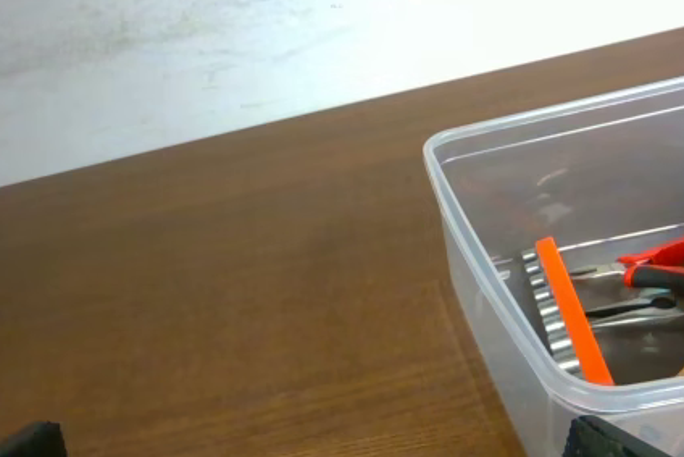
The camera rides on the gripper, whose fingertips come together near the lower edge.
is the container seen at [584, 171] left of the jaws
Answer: no
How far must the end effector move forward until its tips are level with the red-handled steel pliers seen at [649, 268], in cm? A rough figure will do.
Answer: 19 cm
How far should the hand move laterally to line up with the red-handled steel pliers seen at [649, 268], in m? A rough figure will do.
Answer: right by 0.18 m
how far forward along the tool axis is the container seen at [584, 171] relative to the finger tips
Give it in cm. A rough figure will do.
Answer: 23 cm
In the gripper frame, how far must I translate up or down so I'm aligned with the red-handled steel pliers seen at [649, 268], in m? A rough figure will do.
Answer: down by 0.06 m
